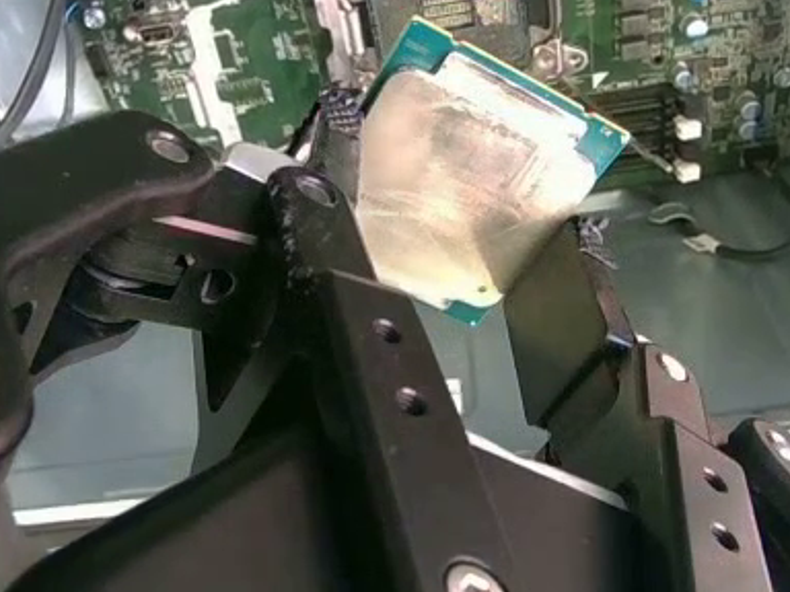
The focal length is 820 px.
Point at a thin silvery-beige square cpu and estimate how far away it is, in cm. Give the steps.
Position in the image: (470, 181)
Edge pixels: (362, 124), (550, 231)
Size in the image = sqrt((550 - 362)**2 + (231 - 124)**2) = 216 px
Actual size ~ 4.0 cm
Distance = focal length * actual size / size in the image = 820 * 4.0 / 216 = 15.2 cm
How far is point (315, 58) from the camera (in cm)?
32.2
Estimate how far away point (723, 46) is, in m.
0.32
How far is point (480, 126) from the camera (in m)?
0.14
